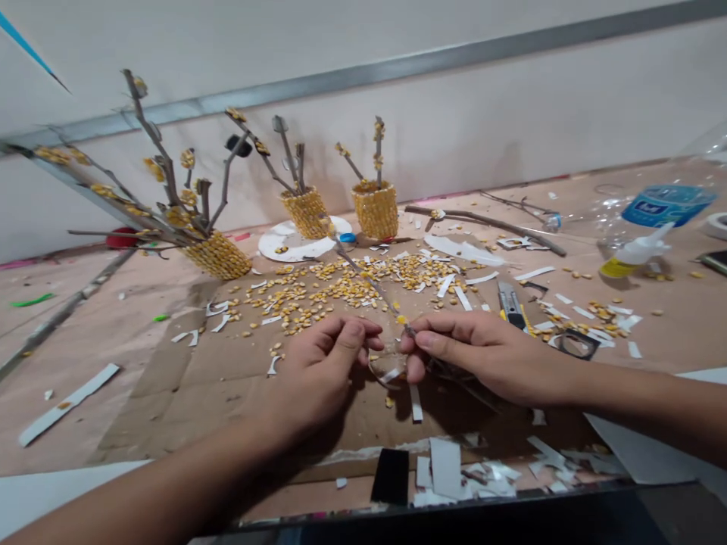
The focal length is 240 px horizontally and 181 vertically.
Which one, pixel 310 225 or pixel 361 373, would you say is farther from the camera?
pixel 310 225

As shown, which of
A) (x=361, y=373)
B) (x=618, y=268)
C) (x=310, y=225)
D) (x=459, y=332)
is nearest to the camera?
(x=459, y=332)

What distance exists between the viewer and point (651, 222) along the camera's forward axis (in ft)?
0.984

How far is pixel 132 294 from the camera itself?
0.484 m

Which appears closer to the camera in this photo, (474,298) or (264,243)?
(474,298)

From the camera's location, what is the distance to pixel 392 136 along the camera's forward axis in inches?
19.09

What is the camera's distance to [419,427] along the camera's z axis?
221 mm

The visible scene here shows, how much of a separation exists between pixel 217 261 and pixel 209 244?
45mm

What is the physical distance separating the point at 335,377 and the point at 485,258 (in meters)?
0.328

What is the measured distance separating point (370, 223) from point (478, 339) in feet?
1.064

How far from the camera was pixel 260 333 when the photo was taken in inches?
13.39

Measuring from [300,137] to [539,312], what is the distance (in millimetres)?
577

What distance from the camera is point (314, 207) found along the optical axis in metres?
0.452

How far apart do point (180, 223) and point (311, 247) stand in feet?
0.759

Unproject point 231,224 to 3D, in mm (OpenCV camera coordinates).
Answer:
(-326, -157, 600)

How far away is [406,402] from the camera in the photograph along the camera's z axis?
240 mm

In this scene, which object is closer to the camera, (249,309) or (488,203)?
(249,309)

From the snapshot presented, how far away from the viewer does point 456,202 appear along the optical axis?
1.786ft

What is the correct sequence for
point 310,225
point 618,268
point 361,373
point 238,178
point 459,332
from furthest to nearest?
point 238,178
point 310,225
point 618,268
point 361,373
point 459,332

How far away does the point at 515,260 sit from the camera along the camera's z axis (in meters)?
0.372

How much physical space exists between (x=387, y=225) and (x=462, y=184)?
0.274 meters

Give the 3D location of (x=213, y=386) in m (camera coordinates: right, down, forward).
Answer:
(-0.183, 0.186, 0.296)

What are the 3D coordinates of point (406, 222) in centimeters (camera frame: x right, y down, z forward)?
(9.2, -14.1, 50.6)
